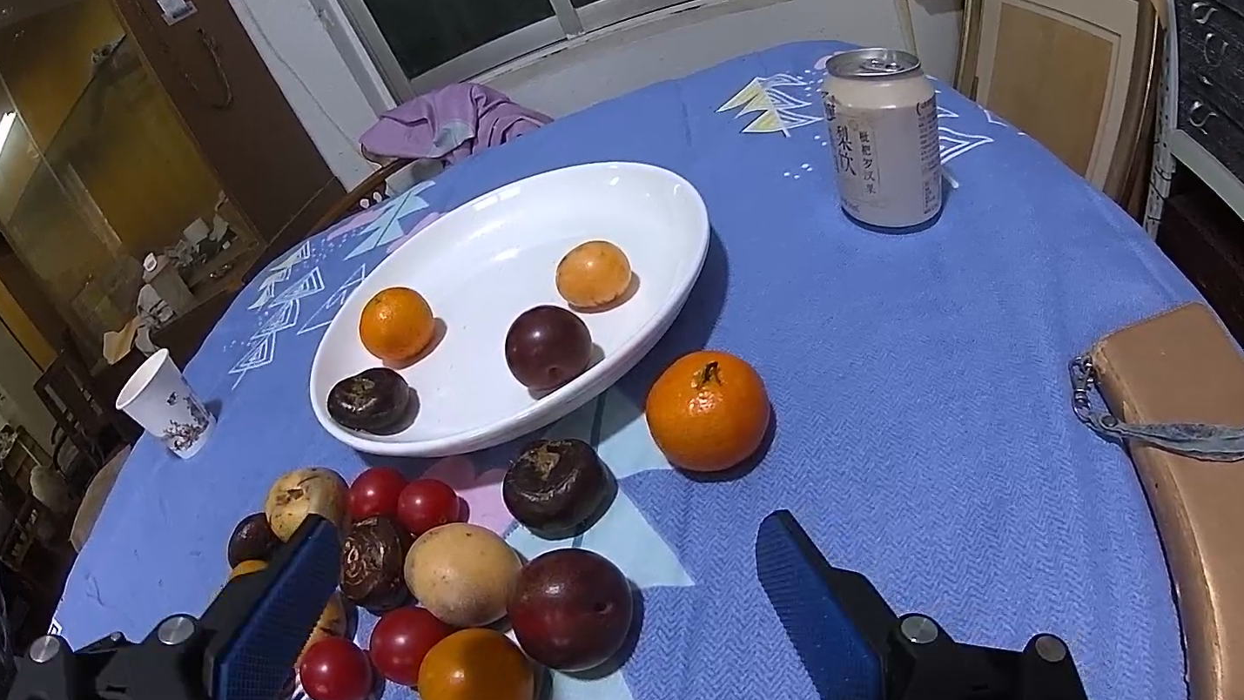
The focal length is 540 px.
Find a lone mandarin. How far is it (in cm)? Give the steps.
Position in the image: (709, 412)
Edges: (683, 355), (733, 467)
Span in the image = sqrt((733 - 683)^2 + (467 - 355)^2) = 123 px
Real span ≈ 4.4 cm
Distance = focal length * real span / span in the image = 540 * 4.4 / 123 = 19.3 cm
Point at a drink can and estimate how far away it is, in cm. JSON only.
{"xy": [884, 151], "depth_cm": 21.2}
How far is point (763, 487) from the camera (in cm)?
18.0
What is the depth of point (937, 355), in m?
0.180
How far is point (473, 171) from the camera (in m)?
0.558
